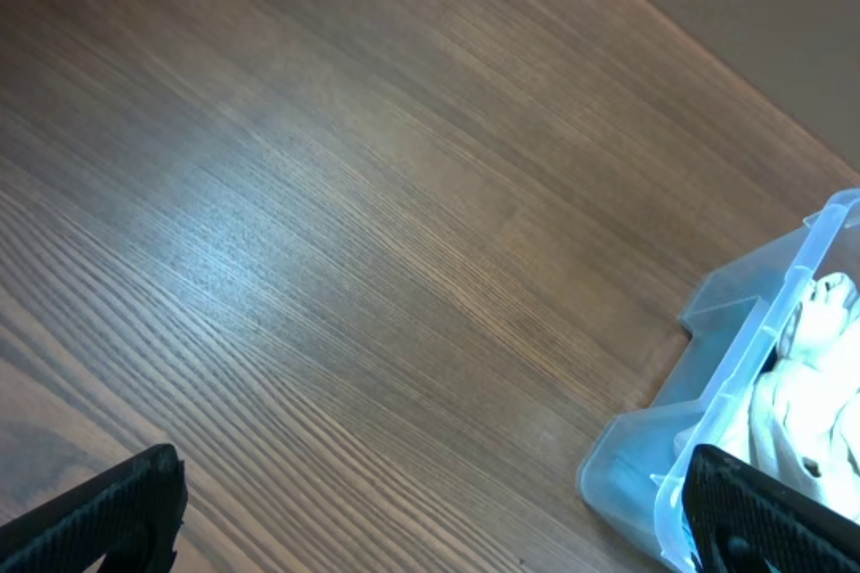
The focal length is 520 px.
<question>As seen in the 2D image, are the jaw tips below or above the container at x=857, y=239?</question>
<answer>below</answer>
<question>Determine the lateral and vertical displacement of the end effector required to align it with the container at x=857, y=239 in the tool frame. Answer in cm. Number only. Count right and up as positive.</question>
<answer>28.8, -5.3</answer>
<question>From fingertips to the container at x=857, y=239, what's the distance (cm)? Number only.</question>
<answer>39.1</answer>
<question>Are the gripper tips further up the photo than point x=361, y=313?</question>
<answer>no</answer>
